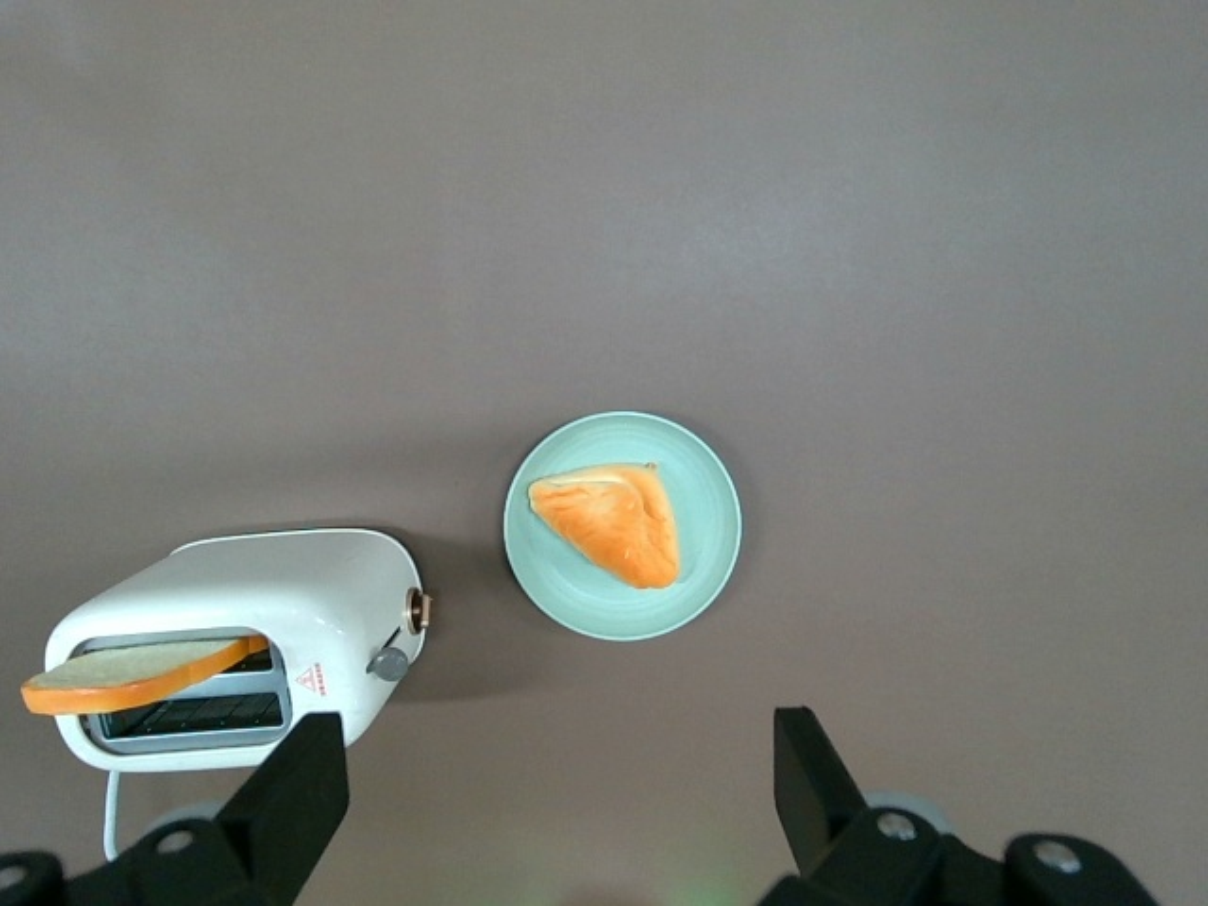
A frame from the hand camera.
How far from the camera would you say the bread slice is?
434 millimeters

How far is the toaster seen at (284, 582) away from the grey button seen at (391, 661)?
93 millimeters

For a 80 millimeters opening, is the plate narrow enough?
nope

So how far away from us is the grey button in this picture?
505 millimeters

How far is the plate from where the picture was taken?
625 millimeters

how far between the bread slice seen at (142, 672) and the plate seen at (708, 514)
420 millimeters

